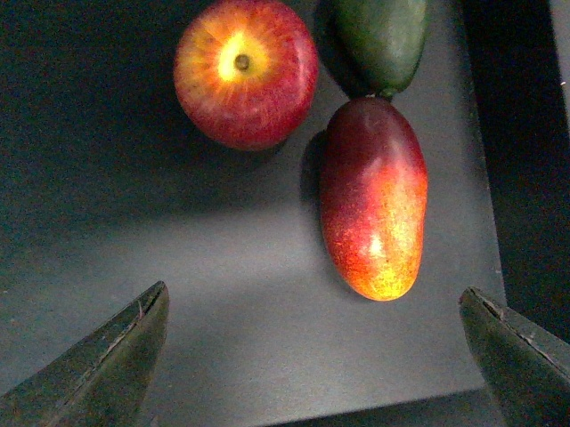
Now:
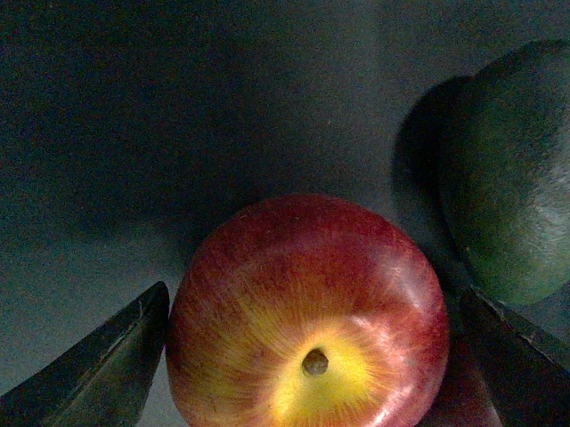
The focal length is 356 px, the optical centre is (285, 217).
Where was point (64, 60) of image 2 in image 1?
out of view
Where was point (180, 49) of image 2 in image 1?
out of view
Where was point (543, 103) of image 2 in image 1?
out of view
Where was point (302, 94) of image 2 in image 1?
out of view
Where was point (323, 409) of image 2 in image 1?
[244, 74]
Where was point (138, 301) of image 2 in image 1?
on the gripper
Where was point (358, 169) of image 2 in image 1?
hidden
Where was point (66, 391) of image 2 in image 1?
on the gripper
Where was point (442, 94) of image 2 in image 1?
out of view
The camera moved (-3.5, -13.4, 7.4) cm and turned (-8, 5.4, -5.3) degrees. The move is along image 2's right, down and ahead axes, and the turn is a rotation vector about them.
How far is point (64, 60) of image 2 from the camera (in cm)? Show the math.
In image 1: out of view, so can't triangulate
Depth ≈ 11.2 cm
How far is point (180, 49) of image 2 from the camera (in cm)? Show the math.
In image 1: out of view, so can't triangulate
Depth ≈ 11.9 cm
